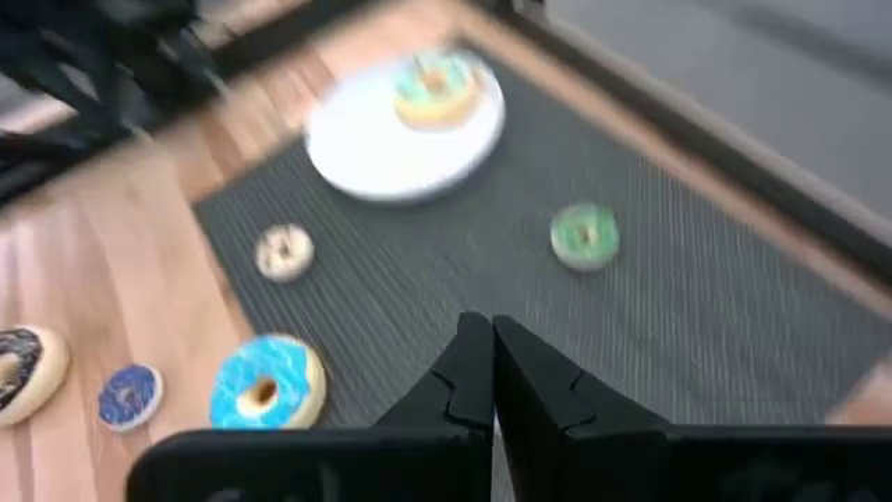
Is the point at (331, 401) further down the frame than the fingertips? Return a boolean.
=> true
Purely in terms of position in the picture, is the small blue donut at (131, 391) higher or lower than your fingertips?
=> lower
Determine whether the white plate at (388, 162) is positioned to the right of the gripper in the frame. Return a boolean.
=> false
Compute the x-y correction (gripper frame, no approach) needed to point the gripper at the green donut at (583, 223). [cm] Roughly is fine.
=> 9 right, 5 down
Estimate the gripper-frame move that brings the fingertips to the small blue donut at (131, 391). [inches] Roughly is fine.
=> 10 left, 6 down, 7 forward
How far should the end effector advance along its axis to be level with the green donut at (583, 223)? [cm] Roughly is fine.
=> 24
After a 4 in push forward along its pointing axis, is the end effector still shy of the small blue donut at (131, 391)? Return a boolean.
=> true
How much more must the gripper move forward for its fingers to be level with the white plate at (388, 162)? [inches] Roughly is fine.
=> 14
